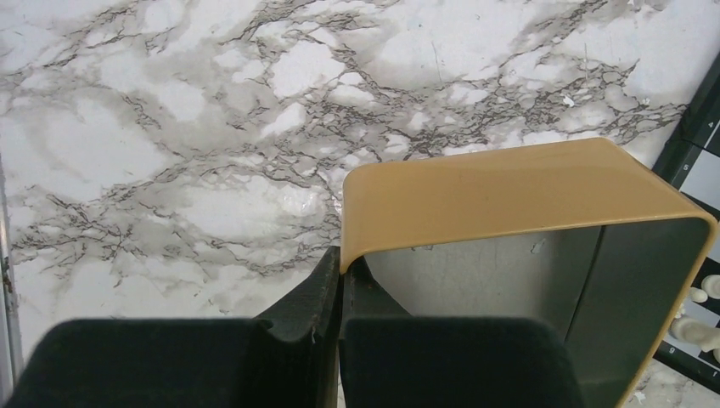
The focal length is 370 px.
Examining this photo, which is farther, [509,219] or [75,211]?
[75,211]

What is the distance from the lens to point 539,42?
0.897 ft

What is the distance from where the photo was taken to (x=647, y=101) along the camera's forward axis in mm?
267

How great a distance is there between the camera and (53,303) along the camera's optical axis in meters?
0.301

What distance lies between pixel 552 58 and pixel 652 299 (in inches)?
7.94

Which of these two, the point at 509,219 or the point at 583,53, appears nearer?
the point at 509,219

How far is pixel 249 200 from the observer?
0.289 meters

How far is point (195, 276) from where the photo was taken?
0.957 ft

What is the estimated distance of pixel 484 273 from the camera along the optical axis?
0.183 meters

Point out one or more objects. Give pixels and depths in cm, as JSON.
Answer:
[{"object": "marble table", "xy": [170, 127], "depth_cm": 29.5}, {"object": "gold tin", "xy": [509, 191], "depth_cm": 12.5}]

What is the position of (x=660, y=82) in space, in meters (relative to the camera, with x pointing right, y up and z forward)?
(0.218, 0.093, 0.267)

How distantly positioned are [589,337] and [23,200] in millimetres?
417

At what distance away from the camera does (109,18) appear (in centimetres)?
29.9

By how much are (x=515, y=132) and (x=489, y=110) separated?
0.026 metres

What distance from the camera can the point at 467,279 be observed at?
7.18 inches

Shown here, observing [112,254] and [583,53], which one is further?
[112,254]

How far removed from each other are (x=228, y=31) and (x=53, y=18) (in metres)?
0.152

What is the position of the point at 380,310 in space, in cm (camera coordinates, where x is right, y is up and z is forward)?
(0.4, -2.3, 8.3)
